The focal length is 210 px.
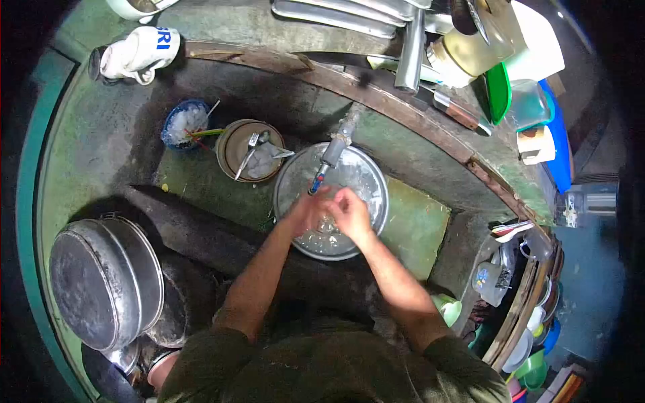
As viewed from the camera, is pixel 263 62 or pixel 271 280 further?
pixel 271 280

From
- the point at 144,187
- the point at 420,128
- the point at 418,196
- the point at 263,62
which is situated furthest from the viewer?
the point at 418,196

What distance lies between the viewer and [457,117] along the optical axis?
264 mm

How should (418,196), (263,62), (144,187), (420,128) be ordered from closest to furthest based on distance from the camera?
1. (263,62)
2. (420,128)
3. (144,187)
4. (418,196)

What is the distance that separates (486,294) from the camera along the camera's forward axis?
566 mm

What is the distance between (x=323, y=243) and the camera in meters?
0.67

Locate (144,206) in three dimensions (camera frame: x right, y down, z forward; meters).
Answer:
(-0.579, -0.022, 0.514)

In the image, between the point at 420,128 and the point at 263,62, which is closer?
the point at 263,62

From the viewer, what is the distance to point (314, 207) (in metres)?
0.54

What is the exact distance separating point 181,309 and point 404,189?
963 mm

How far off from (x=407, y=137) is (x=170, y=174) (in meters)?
0.92

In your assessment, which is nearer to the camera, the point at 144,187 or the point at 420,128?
the point at 420,128

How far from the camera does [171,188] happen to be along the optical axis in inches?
29.72

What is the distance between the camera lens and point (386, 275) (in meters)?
0.40

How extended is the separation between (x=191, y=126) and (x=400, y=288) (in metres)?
0.89

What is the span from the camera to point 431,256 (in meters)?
0.93

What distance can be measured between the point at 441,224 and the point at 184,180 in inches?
48.79

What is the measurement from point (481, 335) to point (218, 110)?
2.32 m

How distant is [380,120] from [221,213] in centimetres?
68.1

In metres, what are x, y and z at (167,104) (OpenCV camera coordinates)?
(-0.578, -0.418, 0.559)

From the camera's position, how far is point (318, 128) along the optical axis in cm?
63.6

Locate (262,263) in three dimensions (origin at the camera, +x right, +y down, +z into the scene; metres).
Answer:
(-0.111, 0.105, 0.406)

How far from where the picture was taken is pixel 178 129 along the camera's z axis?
644 mm
